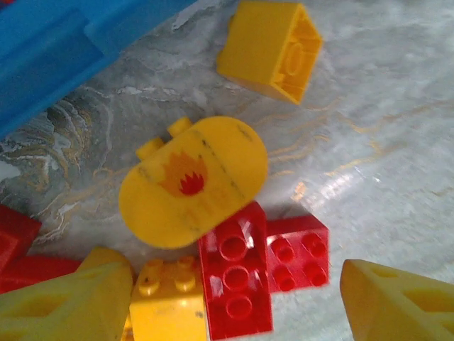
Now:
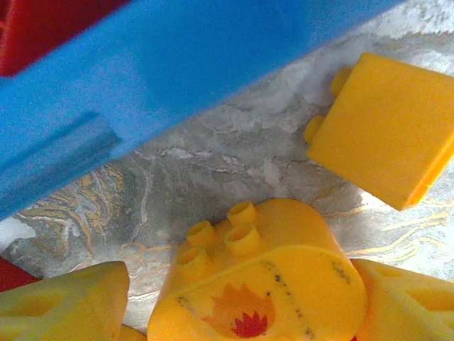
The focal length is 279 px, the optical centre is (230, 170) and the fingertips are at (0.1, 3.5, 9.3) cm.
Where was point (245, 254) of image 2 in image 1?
[180, 131]
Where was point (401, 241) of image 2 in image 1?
[301, 140]
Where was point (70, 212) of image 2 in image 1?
[49, 149]
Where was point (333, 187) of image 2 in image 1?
[245, 104]
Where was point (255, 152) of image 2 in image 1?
[186, 83]
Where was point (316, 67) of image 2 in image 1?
[218, 20]
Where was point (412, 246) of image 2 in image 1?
[309, 143]
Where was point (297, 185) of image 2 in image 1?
[220, 105]
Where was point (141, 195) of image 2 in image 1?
[105, 126]
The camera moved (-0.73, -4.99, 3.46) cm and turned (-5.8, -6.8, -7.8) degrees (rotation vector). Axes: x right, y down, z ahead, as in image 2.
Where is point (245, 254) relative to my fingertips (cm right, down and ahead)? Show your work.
In image 1: (180, 131)
Lens distortion: small
Without the rotation = (180, 131) rotated by (5.8, 6.8, 7.8) degrees = (221, 98)
Disparity in y = 98 − 254 = -156 px
Pixels from centre = 98 − 170 = -72 px
Depth = (focal length × move down − pixels from centre × move ahead) ÷ disparity = (279 × (-4.99) − (-72) × 3.46) ÷ (-156) = (-1392.21 − (-249.12)) ÷ (-156) = -1143.09 ÷ (-156) = 7.3 cm
Right of the camera = (x − centre x) × depth ÷ focal length = (245 − 230) × 7.3 ÷ 279 = 0.4 cm
Down from the camera = (y − centre y) × depth ÷ focal length = (254 − 170) × 7.3 ÷ 279 = 2.2 cm
From the fingertips = (right, down, depth) − fingertips = (0.4, 2.2, 7.3) − (0.1, 3.5, 9.3) = (0.3, -1.3, -2.0) cm
Would closing now pinch that exact spot? no
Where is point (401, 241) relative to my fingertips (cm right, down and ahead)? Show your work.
In image 1: (301, 140)
Lens distortion: small
Without the rotation = (301, 140) rotated by (5.8, 6.8, 7.8) degrees = (344, 122)
Disparity in y = 122 − 241 = -119 px
Pixels from centre = 122 − 170 = -48 px
Depth = (focal length × move down − pixels from centre × move ahead) ÷ disparity = (279 × (-4.99) − (-48) × 3.46) ÷ (-119) = (-1392.21 − (-166.08)) ÷ (-119) = -1226.13 ÷ (-119) = 10.3 cm
Right of the camera = (x − centre x) × depth ÷ focal length = (401 − 230) × 10.3 ÷ 279 = 6.3 cm
Down from the camera = (y − centre y) × depth ÷ focal length = (241 − 170) × 10.3 ÷ 279 = 2.6 cm
From the fingertips = (right, down, depth) − fingertips = (6.3, 2.6, 10.3) − (0.1, 3.5, 9.3) = (6.2, -0.9, 1.0) cm
Would closing now pinch that exact spot? no
